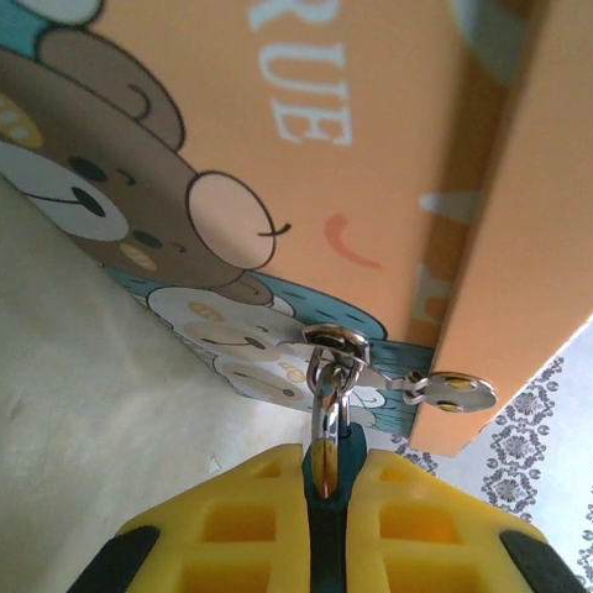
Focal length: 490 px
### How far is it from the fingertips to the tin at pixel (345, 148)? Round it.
The tin at pixel (345, 148) lies roughly 3 inches from the fingertips.

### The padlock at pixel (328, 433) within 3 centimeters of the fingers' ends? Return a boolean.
True

